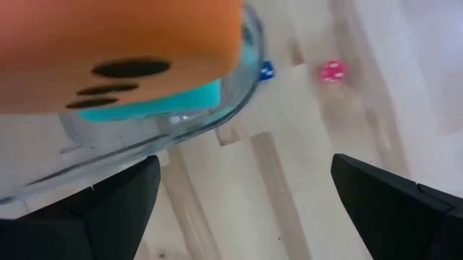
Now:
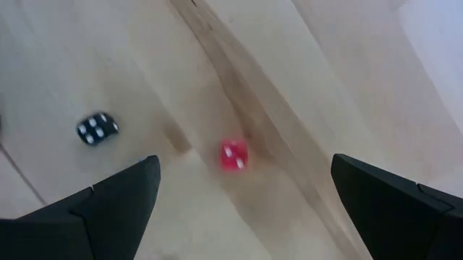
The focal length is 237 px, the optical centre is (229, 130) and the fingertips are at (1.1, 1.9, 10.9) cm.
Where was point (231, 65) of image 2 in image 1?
[344, 18]
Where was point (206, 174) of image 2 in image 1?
[308, 84]
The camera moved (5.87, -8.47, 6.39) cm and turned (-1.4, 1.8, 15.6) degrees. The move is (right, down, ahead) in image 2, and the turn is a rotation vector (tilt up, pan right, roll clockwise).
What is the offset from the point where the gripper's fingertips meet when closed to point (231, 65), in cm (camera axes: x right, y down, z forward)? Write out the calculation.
Match in image 1: (344, 18)
Lens distortion: small
With the camera's turn undone = (344, 18) rotated by (1.4, -1.8, -15.6) degrees = (302, -14)
Parallax in y = -14 - 65 = -79 px
Pixels from centre = -14 - 130 = -144 px
Depth = (focal length * move down - pixels from centre * move ahead) / parallax = (237 * (-8.47) - (-144) * 6.39) / (-79) = (-2007.39 - (-920.16)) / (-79) = -1087.23 / (-79) = 13.8 cm
Right of the camera = (x - centre x) * depth / focal length = (231 - 229) * 13.8 / 237 = 0.1 cm
Down from the camera = (y - centre y) * depth / focal length = (65 - 130) * 13.8 / 237 = -3.8 cm
Offset = (right, down, depth) - fingertips = (0.1, -3.8, 13.8) - (1.1, 1.9, 10.9) = (-1.0, -5.7, 2.9) cm
Between the fingers? no
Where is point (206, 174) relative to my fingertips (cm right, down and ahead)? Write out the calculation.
Match in image 1: (308, 84)
Lens distortion: small
With the camera's turn undone = (308, 84) rotated by (1.4, -1.8, -15.6) degrees = (284, 60)
Parallax in y = 60 - 174 = -114 px
Pixels from centre = 60 - 130 = -70 px
Depth = (focal length * move down - pixels from centre * move ahead) / parallax = (237 * (-8.47) - (-70) * 6.39) / (-114) = (-2007.39 - (-447.3)) / (-114) = -1560.09 / (-114) = 13.7 cm
Right of the camera = (x - centre x) * depth / focal length = (206 - 229) * 13.7 / 237 = -1.3 cm
Down from the camera = (y - centre y) * depth / focal length = (174 - 130) * 13.7 / 237 = 2.5 cm
Offset = (right, down, depth) - fingertips = (-1.3, 2.5, 13.7) - (1.1, 1.9, 10.9) = (-2.4, 0.6, 2.8) cm
Between the fingers? no
